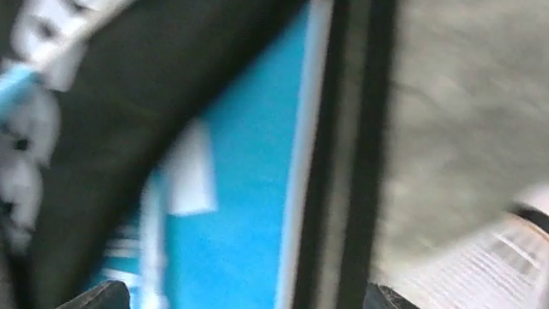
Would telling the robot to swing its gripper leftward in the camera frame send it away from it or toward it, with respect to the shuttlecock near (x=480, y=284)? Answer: away from it
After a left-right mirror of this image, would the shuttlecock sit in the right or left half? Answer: left
